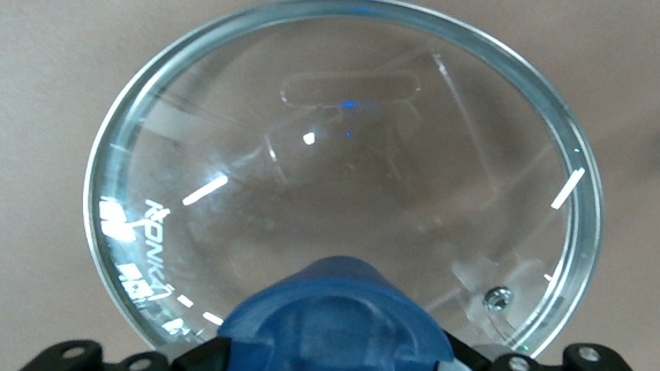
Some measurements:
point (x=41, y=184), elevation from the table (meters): 0.000
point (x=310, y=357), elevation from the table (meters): 0.092
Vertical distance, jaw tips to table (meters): 0.044
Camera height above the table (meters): 0.172
